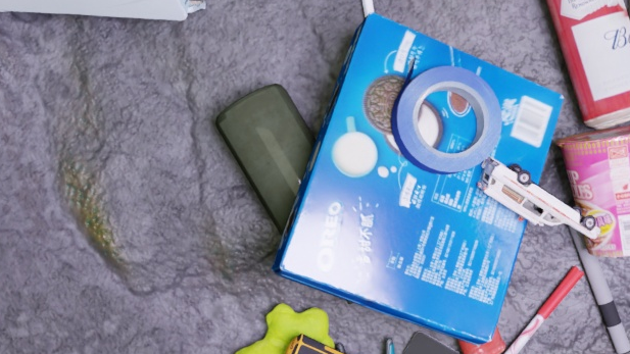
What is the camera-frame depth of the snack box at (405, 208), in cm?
81.7
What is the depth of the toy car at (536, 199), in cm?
80.2
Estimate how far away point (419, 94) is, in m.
0.78
